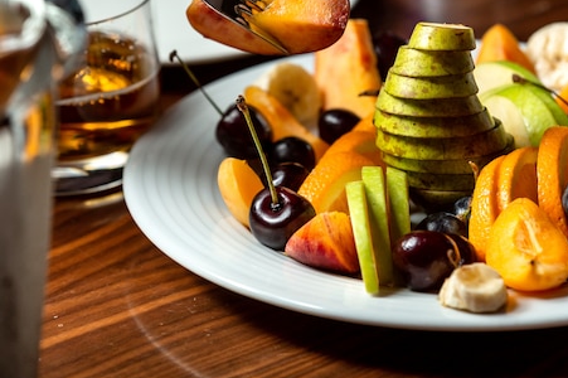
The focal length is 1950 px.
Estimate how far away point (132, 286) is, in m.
0.68
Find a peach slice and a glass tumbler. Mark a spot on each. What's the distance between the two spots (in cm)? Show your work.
Peach slice: at (278, 23), depth: about 68.9 cm
Glass tumbler: at (106, 78), depth: about 73.3 cm
Offset across the image: about 6.9 cm
Depth offset = 73.3 - 68.9 = 4.4 cm
Distance = sqrt(offset across the image^2 + depth offset^2) = sqrt(6.9^2 + 4.4^2) = 8.2 cm
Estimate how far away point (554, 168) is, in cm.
66.1
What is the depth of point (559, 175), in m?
0.66
